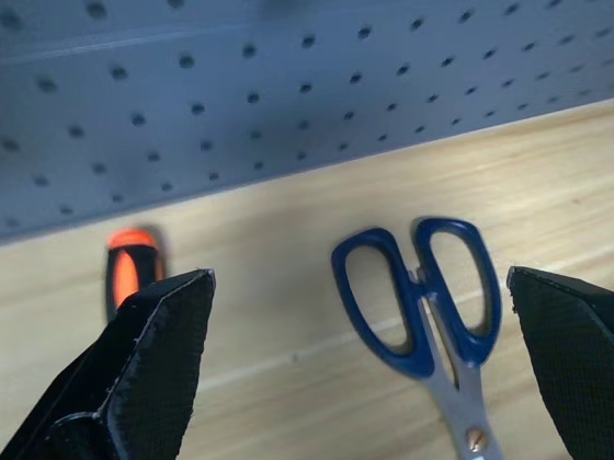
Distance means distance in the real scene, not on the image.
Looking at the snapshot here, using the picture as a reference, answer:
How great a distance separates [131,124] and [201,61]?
0.140ft

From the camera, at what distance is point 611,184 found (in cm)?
25.5

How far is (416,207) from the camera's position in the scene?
0.796ft

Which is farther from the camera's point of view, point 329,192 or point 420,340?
point 329,192

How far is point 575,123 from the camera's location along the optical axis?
0.279 meters

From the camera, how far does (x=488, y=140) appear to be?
26.9cm

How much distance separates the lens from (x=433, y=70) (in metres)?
0.214

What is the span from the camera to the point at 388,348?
198 mm

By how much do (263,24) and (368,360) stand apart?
0.493 ft

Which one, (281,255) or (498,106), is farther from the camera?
(498,106)

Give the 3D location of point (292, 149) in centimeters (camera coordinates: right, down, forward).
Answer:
(-0.8, -4.3, 23.3)

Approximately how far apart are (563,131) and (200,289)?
27.3 cm

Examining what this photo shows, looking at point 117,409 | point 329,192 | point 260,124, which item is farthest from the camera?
point 329,192

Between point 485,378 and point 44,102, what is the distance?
220 mm

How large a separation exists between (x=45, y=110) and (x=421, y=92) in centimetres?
17.2

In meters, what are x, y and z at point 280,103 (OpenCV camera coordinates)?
(-0.012, -0.059, 0.203)

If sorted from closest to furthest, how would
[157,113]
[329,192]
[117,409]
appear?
[117,409] → [157,113] → [329,192]

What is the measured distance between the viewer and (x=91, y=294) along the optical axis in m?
0.209

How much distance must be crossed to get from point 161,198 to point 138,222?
0.057 feet

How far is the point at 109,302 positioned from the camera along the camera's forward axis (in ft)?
0.628

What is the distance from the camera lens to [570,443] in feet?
0.249

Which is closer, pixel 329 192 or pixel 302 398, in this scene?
pixel 302 398

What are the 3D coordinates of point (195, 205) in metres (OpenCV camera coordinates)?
(-0.061, -0.013, 0.238)
